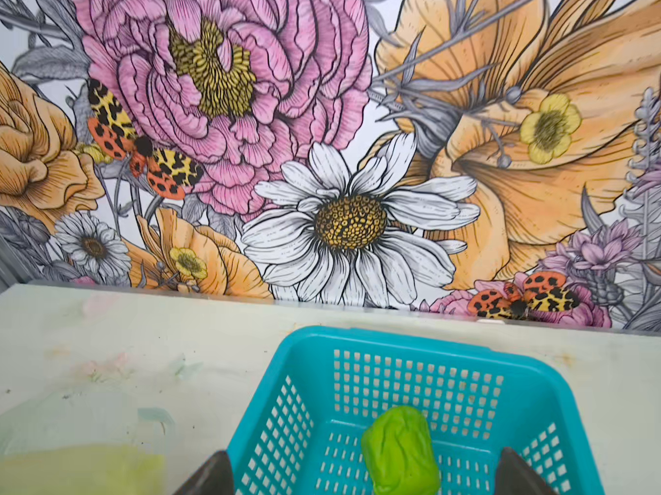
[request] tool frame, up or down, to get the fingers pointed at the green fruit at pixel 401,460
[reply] down
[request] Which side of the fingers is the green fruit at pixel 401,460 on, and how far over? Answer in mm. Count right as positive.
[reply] 35
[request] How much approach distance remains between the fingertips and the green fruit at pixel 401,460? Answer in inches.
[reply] 4.9
